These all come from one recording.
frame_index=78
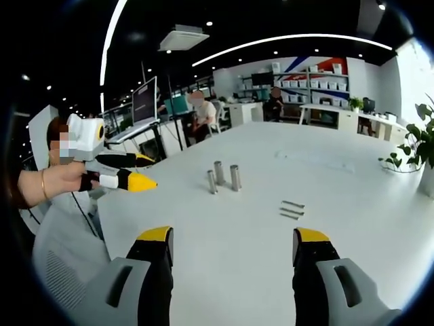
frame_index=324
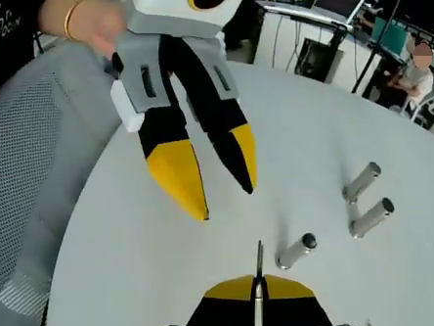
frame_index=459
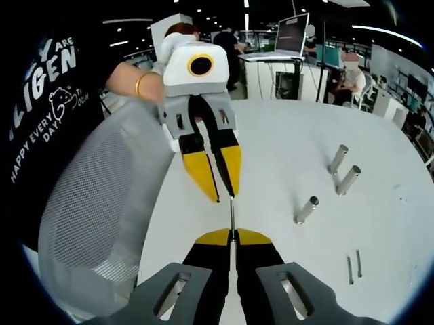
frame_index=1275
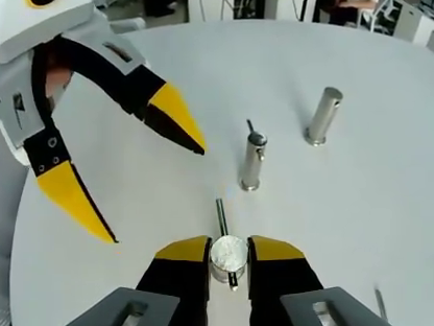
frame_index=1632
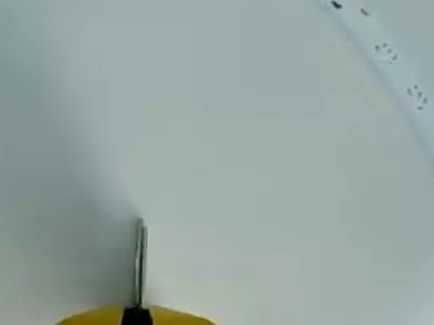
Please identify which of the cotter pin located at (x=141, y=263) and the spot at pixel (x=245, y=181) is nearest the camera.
the cotter pin located at (x=141, y=263)
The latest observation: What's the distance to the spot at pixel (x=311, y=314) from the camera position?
0.15m
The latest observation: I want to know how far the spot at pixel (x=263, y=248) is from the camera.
0.15m
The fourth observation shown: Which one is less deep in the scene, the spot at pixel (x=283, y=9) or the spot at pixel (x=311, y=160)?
the spot at pixel (x=311, y=160)
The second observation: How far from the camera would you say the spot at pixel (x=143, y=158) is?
0.26m
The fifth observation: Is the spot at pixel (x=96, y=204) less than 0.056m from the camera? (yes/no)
no
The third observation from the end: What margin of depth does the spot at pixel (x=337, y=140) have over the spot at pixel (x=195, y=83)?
0.16m
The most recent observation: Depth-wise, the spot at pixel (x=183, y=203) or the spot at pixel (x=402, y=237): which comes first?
the spot at pixel (x=183, y=203)
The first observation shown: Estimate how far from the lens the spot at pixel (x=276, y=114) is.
3.93m
